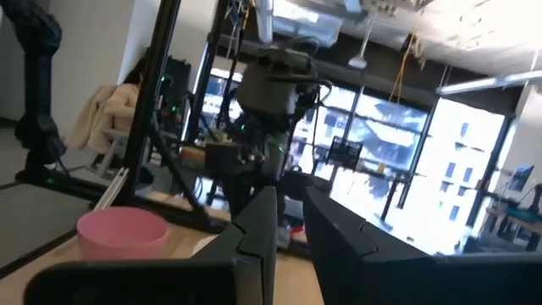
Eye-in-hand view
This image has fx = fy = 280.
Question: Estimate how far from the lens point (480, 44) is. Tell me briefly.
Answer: The distance between the lens and point (480, 44) is 367.1 centimeters.

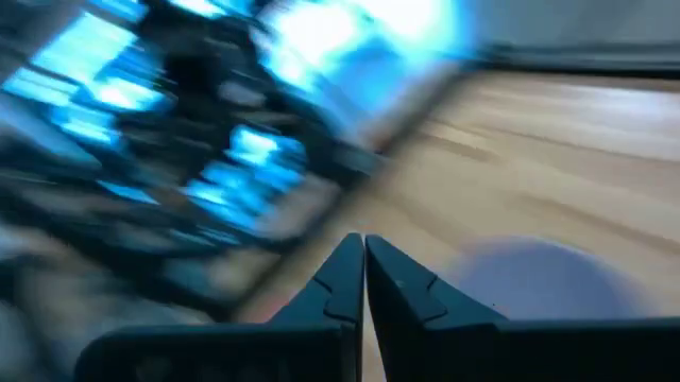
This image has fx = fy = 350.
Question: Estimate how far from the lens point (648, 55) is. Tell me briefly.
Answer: The distance between the lens and point (648, 55) is 50.1 centimeters.

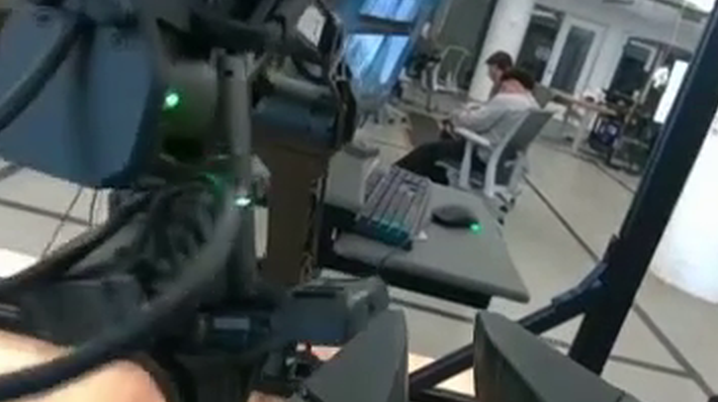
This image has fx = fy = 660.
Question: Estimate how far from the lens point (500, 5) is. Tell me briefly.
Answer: The distance between the lens and point (500, 5) is 495.9 centimeters.

